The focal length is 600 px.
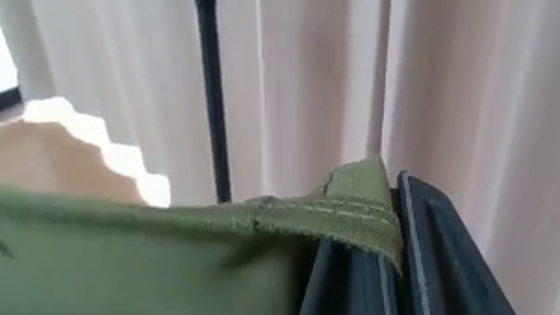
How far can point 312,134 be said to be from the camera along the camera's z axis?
1.037m

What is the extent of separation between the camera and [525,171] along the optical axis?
696 millimetres

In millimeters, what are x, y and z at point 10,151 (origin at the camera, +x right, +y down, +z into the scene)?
(-797, -12, 1899)

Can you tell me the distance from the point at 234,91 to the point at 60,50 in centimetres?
82.1

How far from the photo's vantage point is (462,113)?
755 mm

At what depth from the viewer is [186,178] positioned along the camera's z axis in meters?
1.524

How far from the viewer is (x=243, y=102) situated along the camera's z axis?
1179mm

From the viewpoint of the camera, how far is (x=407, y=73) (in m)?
0.755

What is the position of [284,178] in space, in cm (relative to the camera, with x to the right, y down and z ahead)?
(1.3, 4.2, 111.7)

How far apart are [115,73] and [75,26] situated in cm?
18.4

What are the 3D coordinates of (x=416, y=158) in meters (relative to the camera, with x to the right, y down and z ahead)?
(0.192, 0.003, 0.827)

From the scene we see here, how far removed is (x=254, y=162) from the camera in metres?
1.258

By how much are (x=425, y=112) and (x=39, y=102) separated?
162.3 centimetres

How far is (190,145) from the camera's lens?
1434mm

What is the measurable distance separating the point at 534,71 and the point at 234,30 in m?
0.586

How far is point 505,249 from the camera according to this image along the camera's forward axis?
771 millimetres

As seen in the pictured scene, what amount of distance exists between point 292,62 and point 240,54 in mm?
172
